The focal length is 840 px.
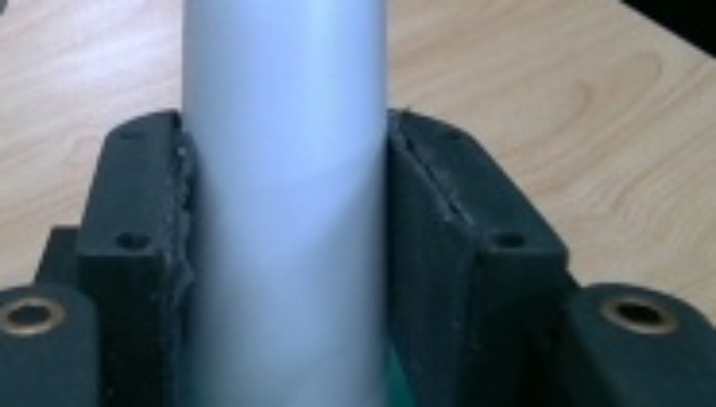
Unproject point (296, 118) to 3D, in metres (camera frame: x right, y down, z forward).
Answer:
(-0.007, -0.010, 0.094)

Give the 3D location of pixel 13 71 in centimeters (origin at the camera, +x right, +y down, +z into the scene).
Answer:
(-11.7, -4.4, 26.9)

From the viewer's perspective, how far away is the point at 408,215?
0.096 metres

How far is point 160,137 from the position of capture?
94 millimetres

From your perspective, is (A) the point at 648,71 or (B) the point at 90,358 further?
(A) the point at 648,71

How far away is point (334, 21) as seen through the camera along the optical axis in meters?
0.096

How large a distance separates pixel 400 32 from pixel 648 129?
3.68 inches

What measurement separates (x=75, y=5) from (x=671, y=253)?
218 mm

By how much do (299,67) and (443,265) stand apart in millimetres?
27

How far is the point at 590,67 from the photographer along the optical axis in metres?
0.338

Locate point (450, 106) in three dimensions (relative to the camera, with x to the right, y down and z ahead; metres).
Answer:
(0.031, -0.034, 0.305)

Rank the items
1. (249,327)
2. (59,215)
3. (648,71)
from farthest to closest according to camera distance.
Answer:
1. (648,71)
2. (59,215)
3. (249,327)

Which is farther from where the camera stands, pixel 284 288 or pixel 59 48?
pixel 59 48

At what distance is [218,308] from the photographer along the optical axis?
3.71 inches

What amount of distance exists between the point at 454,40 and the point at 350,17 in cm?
24.2

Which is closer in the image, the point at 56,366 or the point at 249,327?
the point at 56,366

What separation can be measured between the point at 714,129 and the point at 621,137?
3.8 cm

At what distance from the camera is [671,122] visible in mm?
323

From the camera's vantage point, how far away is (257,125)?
0.308 ft

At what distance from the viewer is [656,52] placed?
0.354m

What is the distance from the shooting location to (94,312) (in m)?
0.069

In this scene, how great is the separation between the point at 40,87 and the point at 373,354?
20.7 centimetres

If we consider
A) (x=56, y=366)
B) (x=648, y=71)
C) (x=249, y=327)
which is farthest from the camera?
(x=648, y=71)
